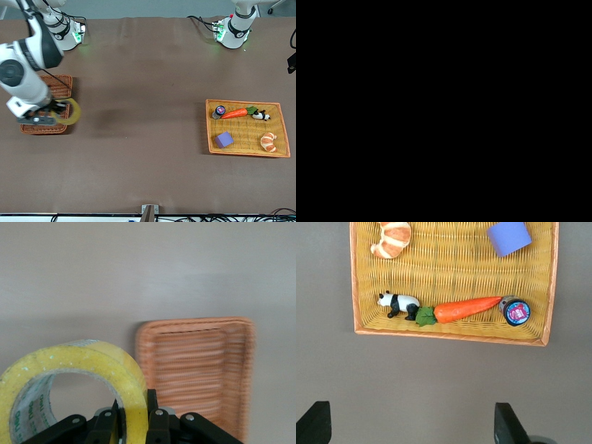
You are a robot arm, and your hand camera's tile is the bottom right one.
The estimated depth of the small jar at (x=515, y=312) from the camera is 20.7 inches.
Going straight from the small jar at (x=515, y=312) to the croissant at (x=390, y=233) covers 11.3 inches.
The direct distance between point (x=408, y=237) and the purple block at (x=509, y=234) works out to 7.8 inches.
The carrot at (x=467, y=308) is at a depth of 23.2 inches.
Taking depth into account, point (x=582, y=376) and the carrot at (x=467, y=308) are 12.0 inches apart.
